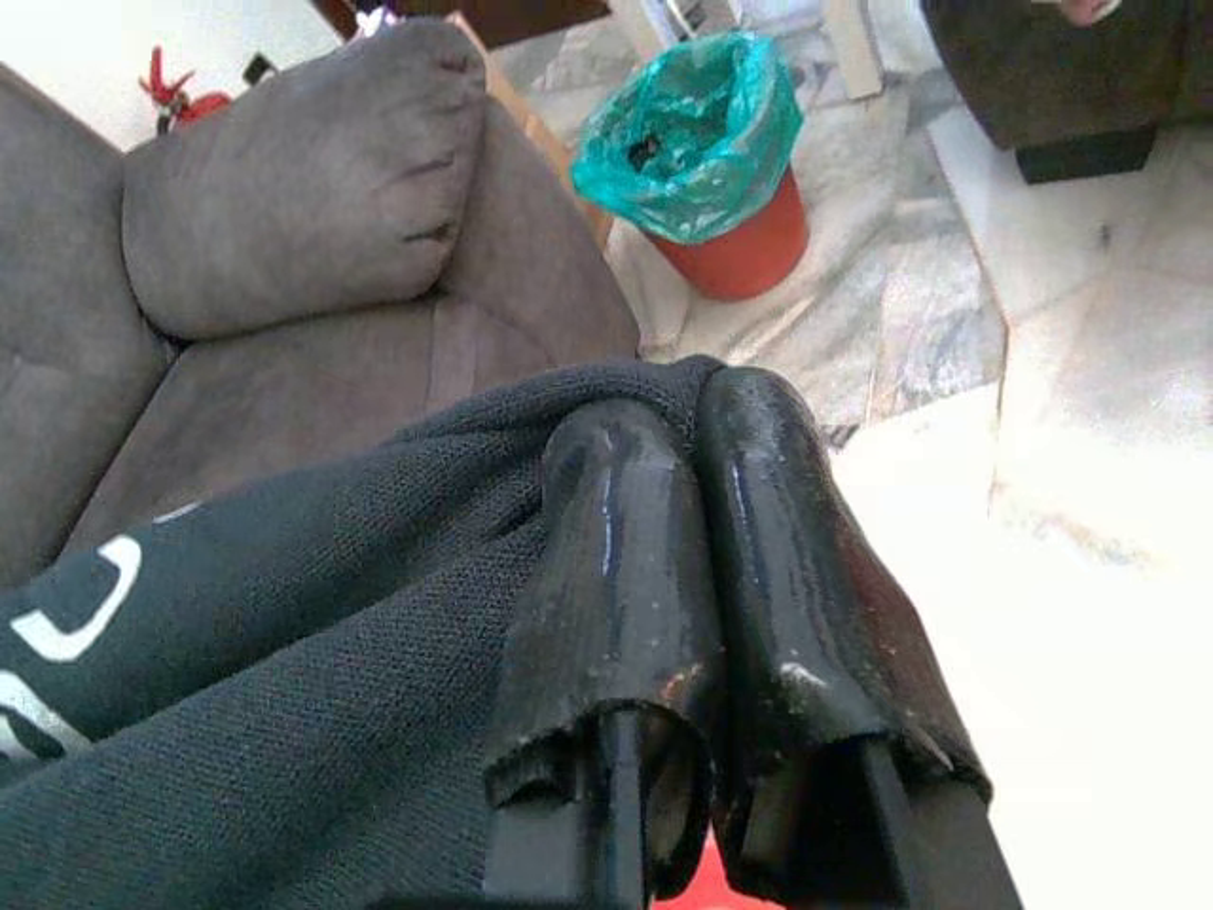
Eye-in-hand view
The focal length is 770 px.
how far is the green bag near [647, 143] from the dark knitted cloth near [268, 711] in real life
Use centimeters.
Roughly 104.2 centimeters.
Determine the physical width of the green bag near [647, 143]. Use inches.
Roughly 9.8 inches.
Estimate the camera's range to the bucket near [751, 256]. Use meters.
Roughly 0.991 meters.
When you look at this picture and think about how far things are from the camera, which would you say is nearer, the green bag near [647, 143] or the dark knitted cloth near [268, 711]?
The dark knitted cloth.
